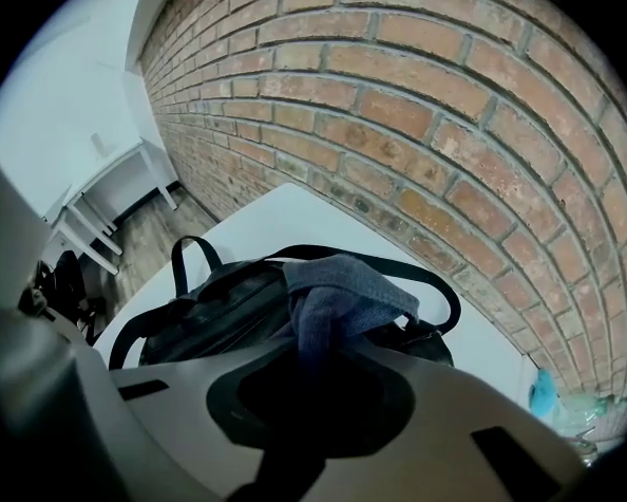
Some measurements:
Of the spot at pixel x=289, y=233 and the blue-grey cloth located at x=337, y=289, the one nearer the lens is the blue-grey cloth located at x=337, y=289.
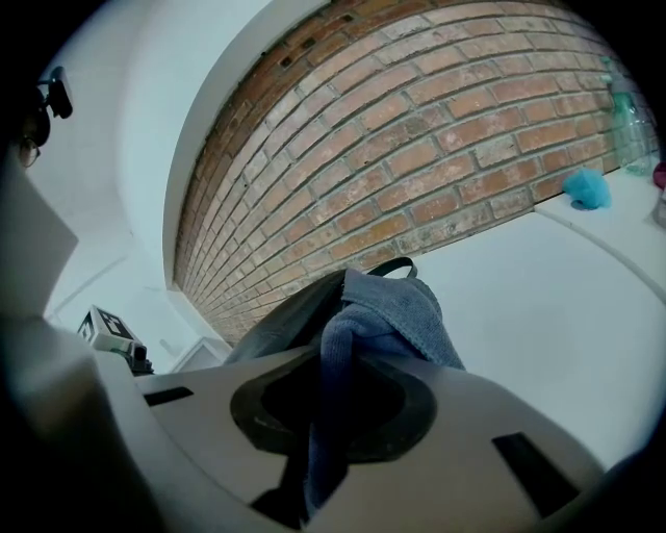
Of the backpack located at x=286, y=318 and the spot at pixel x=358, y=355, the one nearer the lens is the spot at pixel x=358, y=355.
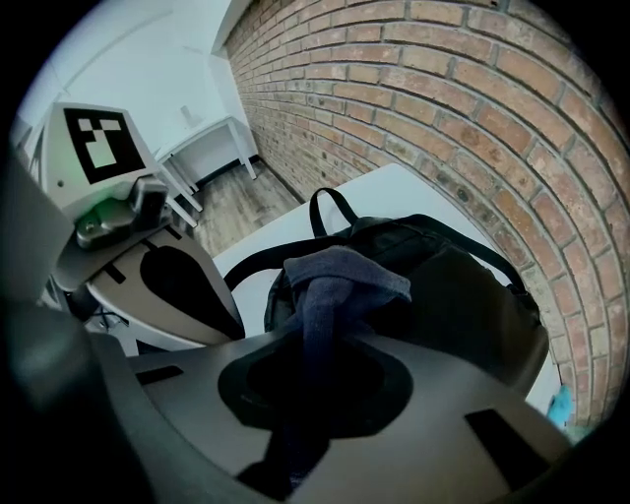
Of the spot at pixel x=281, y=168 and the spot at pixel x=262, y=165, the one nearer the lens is the spot at pixel x=281, y=168.
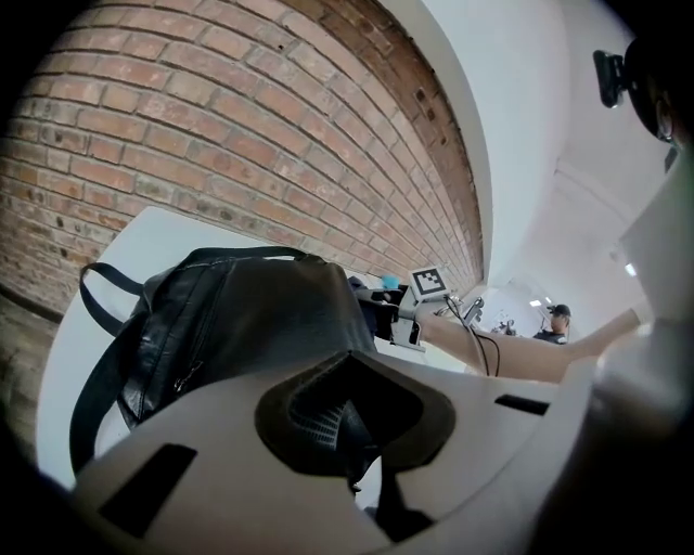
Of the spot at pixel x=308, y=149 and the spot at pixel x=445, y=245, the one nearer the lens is the spot at pixel x=308, y=149.
